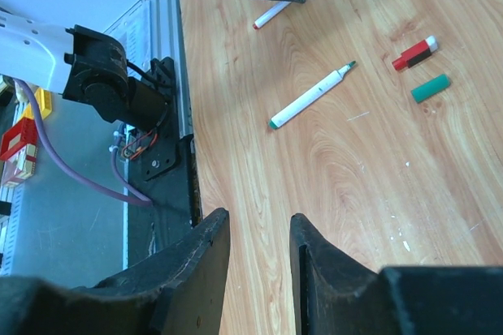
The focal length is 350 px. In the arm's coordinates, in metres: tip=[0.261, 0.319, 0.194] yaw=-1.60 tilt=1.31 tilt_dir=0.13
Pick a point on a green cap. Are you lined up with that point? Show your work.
Green cap: at (437, 84)
Spot straight below the gripper: (376, 265)
Gap right in the image ≈ 0.074 m
Gap up in the image ≈ 0.146 m
Image right, in the arm's axes = (cos(yaw), sin(yaw)) = (cos(-1.60), sin(-1.60)) = (-0.029, -1.000)
Image up, in the arm's axes = (-sin(yaw), cos(yaw)) = (1.000, -0.029)
Move = gap right * image right + gap up * image up = 0.074 * (-0.029, -1.000) + 0.146 * (1.000, -0.029) = (0.144, -0.078) m
Goal = tip + move = (0.261, 0.319) + (0.144, -0.078) = (0.405, 0.241) m
Distance to move = sqrt(0.144^2 + (-0.078)^2) = 0.164 m
Lined up (within 0.02 m)? 0.164 >= 0.02, so no
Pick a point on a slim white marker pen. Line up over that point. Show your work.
Slim white marker pen: at (325, 84)
Spot straight below the gripper: (376, 265)
Gap right in the image ≈ -0.029 m
Gap up in the image ≈ 0.187 m
Image right, in the arm's axes = (cos(yaw), sin(yaw)) = (cos(-1.60), sin(-1.60)) = (-0.029, -1.000)
Image up, in the arm's axes = (-sin(yaw), cos(yaw)) = (1.000, -0.029)
Move = gap right * image right + gap up * image up = -0.029 * (-0.029, -1.000) + 0.187 * (1.000, -0.029) = (0.188, 0.024) m
Goal = tip + move = (0.261, 0.319) + (0.188, 0.024) = (0.449, 0.343) m
Distance to move = sqrt(0.188^2 + 0.024^2) = 0.190 m
Lined up already (within 0.02 m)? 0.190 >= 0.02, so no
